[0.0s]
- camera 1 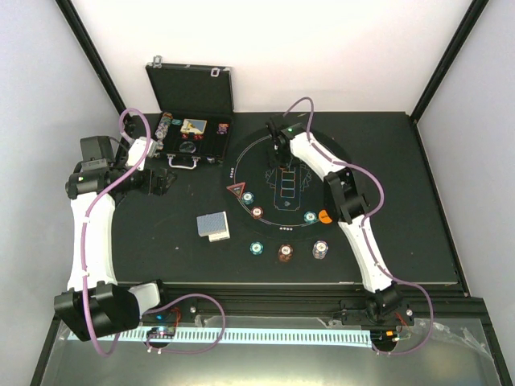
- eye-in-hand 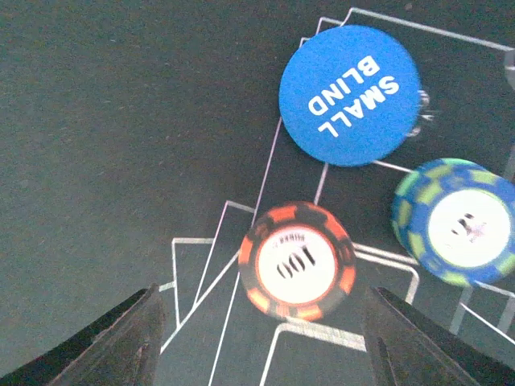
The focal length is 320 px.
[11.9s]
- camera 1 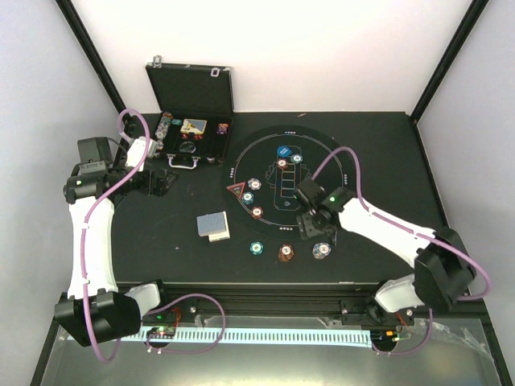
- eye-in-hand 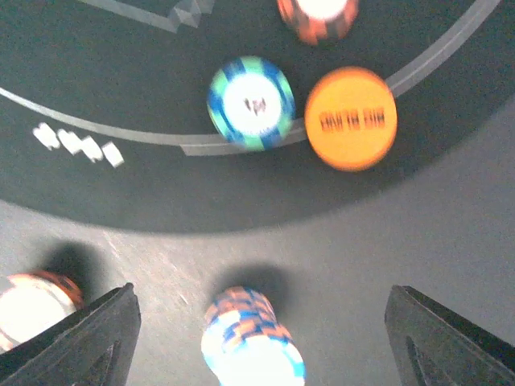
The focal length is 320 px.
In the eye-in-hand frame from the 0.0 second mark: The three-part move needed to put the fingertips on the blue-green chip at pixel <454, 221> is 6.6 centimetres to the right, 1.7 centimetres up and 2.2 centimetres forward.
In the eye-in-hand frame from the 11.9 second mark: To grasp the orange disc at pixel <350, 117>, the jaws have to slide right.
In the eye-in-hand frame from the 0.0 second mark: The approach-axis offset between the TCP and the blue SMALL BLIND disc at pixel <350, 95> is 4.3 centimetres.
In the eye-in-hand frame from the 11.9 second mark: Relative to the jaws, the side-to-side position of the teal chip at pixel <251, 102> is 0.6 centimetres to the left.
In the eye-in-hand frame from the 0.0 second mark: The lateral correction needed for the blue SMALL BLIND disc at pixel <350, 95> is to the right.
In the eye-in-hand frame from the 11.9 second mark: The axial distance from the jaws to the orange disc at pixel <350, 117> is 9.3 centimetres.
